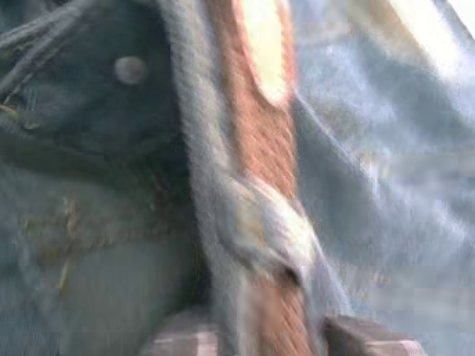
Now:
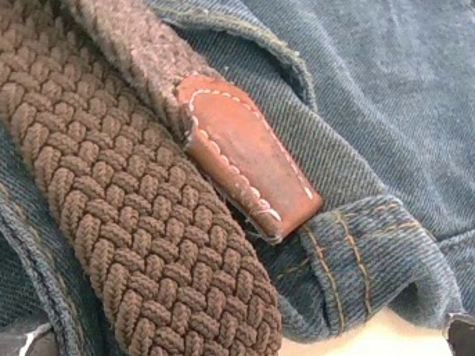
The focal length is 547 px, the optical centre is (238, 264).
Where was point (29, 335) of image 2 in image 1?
on the gripper
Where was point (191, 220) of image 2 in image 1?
moved
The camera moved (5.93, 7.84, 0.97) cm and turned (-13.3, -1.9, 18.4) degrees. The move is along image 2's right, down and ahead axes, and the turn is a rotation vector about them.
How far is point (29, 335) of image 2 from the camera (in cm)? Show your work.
Same point in image 1: it moves with the camera, so can't triangulate
Depth ~ 7.8 cm
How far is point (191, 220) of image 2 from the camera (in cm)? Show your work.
Same point in image 1: it moved, so can't triangulate
Depth ~ 9.6 cm
